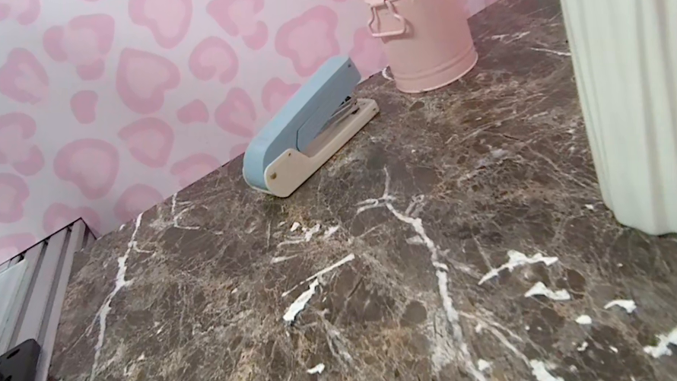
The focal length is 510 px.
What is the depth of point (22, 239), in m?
0.612
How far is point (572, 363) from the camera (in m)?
0.227
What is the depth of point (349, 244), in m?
0.365
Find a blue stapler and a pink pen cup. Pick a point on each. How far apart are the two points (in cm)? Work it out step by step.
Blue stapler: at (322, 115), depth ≈ 48.0 cm
Pink pen cup: at (419, 14), depth ≈ 48.5 cm
Offset across the image ≈ 12.9 cm
Depth offset = 48.5 - 48.0 = 0.5 cm
Total distance = √(offset across the image² + depth offset²) = √(12.9² + 0.5²) = 12.9 cm
